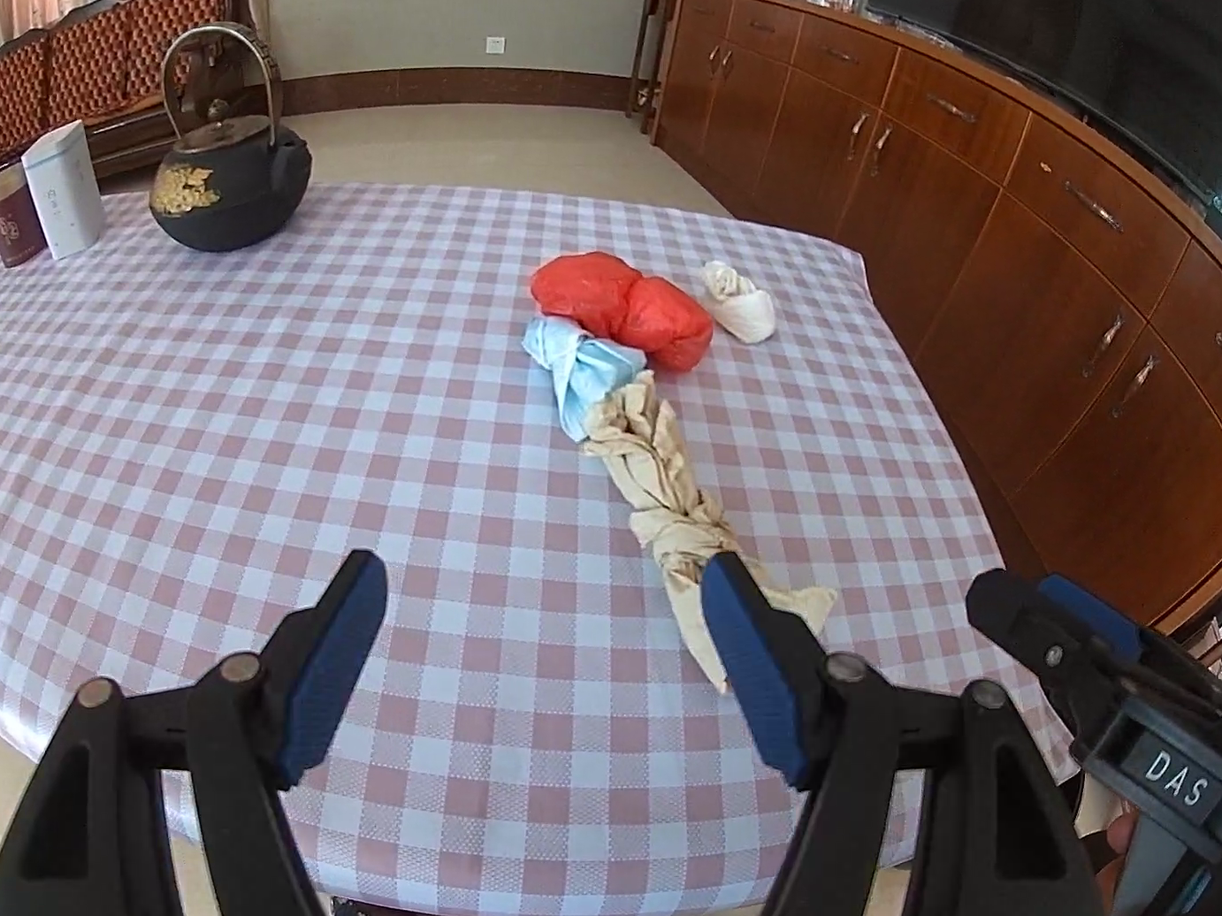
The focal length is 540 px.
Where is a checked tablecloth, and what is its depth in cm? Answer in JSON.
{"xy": [201, 436], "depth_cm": 25.5}
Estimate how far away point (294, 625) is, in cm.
8.3
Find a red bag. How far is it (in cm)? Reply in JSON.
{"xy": [614, 311], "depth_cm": 28.5}
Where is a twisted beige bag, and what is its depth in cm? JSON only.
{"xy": [665, 480], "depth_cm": 22.5}
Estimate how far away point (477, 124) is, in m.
2.039
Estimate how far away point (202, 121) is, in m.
1.462
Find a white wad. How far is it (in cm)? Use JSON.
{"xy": [744, 303], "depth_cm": 33.8}
